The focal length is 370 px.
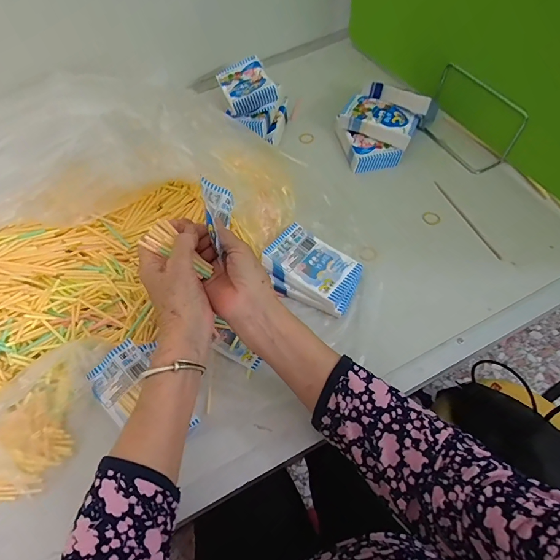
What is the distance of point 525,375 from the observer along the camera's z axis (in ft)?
3.02

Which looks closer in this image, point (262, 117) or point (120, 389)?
point (120, 389)

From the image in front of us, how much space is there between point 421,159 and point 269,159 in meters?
0.24

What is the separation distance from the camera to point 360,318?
1.468ft

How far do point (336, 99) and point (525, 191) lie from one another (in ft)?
1.04

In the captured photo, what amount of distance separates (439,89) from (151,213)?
1.613 feet

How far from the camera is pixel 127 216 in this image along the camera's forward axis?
1.639 ft

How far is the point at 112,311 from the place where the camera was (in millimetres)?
439

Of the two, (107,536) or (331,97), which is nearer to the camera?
(107,536)

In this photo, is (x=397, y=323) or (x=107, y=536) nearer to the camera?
(x=107, y=536)

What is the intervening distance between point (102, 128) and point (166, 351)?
25.8 centimetres

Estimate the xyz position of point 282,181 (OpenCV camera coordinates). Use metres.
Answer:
(0.002, -0.125, 0.492)

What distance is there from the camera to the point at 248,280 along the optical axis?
357mm

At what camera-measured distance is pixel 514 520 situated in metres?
0.24

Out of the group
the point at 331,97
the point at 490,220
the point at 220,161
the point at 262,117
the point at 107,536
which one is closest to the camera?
the point at 107,536

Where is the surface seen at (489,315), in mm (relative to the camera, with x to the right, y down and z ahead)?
(242, 42, 449)

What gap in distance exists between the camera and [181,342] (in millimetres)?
318

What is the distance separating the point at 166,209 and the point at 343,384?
0.34 m

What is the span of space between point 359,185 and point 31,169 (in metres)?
0.41

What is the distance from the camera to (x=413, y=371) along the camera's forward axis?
1.368 ft

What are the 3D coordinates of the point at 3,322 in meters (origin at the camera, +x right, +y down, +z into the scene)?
(-0.304, 0.046, 0.391)

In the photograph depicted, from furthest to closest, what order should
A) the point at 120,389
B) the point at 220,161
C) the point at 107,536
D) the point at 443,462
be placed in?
the point at 220,161 > the point at 120,389 > the point at 443,462 > the point at 107,536

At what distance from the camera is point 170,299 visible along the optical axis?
0.32 metres
